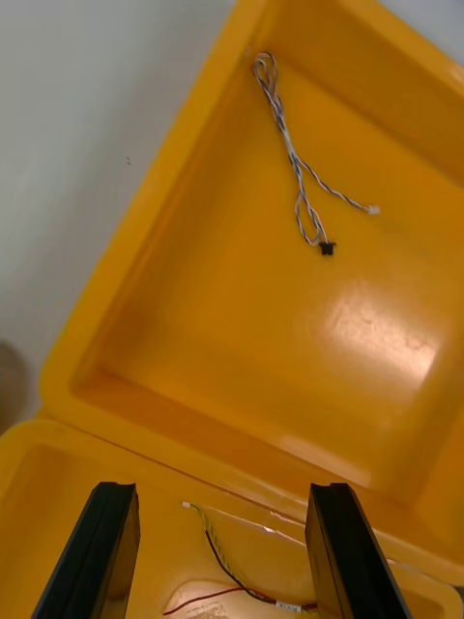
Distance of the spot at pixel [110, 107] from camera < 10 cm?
No.
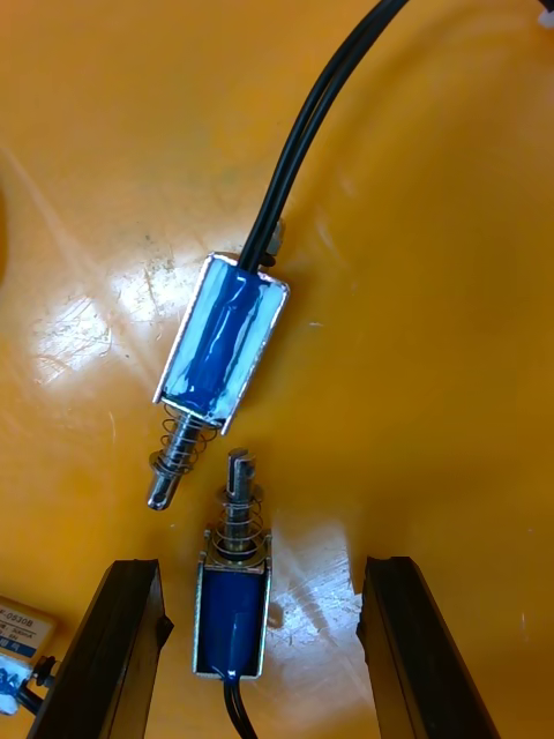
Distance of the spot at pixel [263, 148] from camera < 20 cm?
Yes.
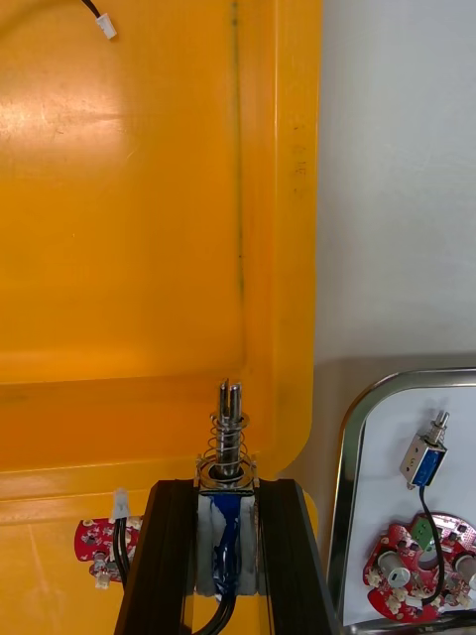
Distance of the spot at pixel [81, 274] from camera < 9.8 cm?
No.
